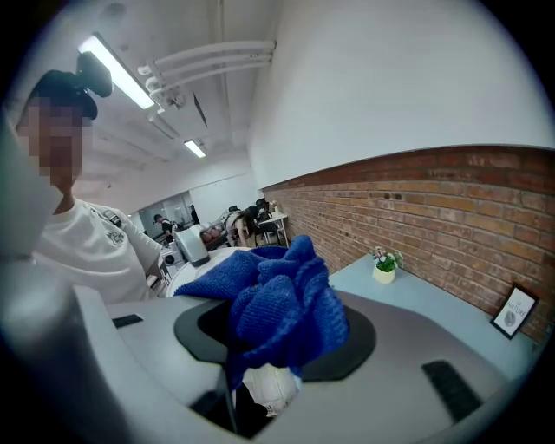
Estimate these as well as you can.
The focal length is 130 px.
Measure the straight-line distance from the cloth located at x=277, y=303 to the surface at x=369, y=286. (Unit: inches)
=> 31.8
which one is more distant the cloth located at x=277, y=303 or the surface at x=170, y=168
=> surface at x=170, y=168
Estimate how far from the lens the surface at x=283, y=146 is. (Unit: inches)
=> 57.1
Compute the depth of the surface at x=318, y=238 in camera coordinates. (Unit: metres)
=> 1.635
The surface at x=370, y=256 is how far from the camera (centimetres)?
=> 82.0
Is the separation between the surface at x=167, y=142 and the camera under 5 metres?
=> yes
